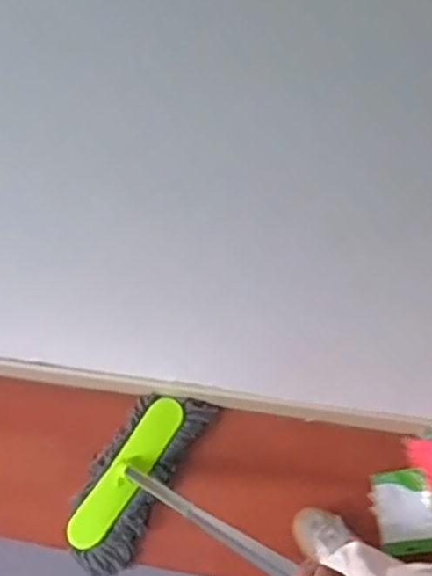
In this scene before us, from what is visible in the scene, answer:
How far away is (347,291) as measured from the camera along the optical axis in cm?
124.9

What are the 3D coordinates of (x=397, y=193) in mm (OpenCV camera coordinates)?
(282, -147, 1026)

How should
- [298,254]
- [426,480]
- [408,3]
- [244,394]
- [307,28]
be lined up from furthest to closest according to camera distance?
[244,394] > [426,480] > [298,254] > [307,28] > [408,3]

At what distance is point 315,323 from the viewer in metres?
1.350

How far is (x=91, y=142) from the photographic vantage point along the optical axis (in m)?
1.273

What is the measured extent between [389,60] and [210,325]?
75.7 cm

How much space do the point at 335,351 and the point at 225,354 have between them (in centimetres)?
27.1

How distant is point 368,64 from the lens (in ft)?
2.995

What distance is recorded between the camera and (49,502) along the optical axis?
4.959 feet

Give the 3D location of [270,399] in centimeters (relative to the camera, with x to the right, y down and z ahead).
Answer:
(12.5, 25.9, 153.1)

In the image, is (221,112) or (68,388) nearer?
(221,112)

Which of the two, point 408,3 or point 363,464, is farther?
point 363,464

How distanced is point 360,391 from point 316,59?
742 mm

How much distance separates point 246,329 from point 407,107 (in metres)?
0.669

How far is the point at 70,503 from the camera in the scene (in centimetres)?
150.0

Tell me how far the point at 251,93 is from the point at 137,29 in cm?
20.8

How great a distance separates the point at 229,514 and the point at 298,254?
2.040 ft

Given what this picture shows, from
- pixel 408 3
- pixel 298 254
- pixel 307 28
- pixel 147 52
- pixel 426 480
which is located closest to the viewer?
pixel 408 3

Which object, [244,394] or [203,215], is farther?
[244,394]

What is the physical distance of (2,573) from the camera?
1.506m

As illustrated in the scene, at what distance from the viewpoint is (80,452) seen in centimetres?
154.9

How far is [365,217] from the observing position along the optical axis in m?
1.103

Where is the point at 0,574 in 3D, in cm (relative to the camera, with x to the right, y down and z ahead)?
(-47.7, 63.8, 151.1)
